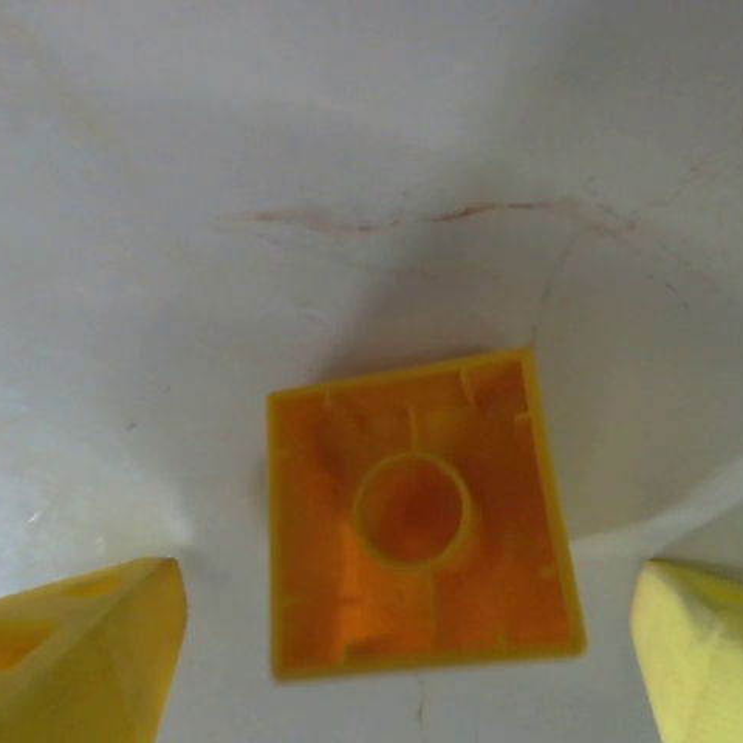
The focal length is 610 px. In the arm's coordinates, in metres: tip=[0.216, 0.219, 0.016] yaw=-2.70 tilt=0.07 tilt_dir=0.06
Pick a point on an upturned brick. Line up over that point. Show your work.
Upturned brick: at (414, 519)
Going straight down, the gripper lands at: (412, 581)
Offset right in the picture ~ 0.001 m
Offset up in the picture ~ 0.022 m
Picture right, in the arm's axes = (cos(yaw), sin(yaw)) = (cos(-2.70), sin(-2.70)) = (-0.904, -0.427)
Picture up, in the arm's axes = (-sin(yaw), cos(yaw)) = (0.427, -0.904)
Move = offset right * picture right + offset up * picture up = 0.001 * (-0.904, -0.427) + 0.022 * (0.427, -0.904) = (0.008, -0.020) m
Goal = tip + move = (0.216, 0.219) + (0.008, -0.020) = (0.224, 0.199) m
Length of the move = sqrt(0.008**2 + (-0.020)**2) = 0.022 m
Lined up to begin with (within 0.02 m)? 0.022 >= 0.02, so no
